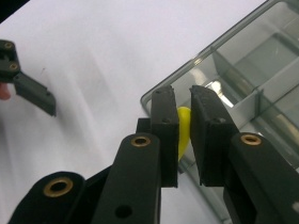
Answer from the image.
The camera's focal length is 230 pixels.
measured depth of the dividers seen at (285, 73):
0.138 meters
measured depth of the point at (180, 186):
0.176 meters
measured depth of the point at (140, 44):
0.247 meters
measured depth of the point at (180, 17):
0.240 meters
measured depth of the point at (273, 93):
0.154 meters
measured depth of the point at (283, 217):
0.043 meters
